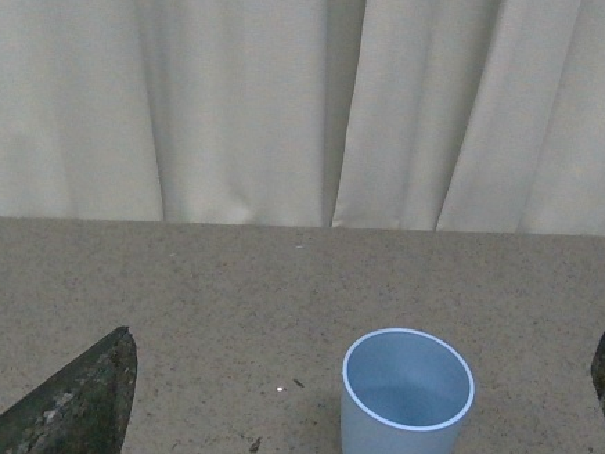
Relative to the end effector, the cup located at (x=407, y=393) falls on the right.
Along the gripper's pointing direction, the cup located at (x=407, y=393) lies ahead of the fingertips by 200 millimetres.
